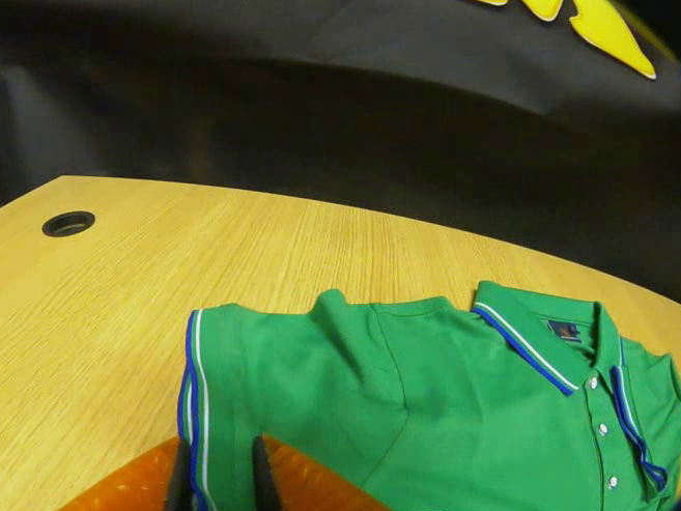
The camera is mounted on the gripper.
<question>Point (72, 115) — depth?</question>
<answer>Around 0.323m</answer>
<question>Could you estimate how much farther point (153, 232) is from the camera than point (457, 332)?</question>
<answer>Around 0.035m</answer>
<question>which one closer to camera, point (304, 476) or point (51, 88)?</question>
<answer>Point (304, 476)</answer>
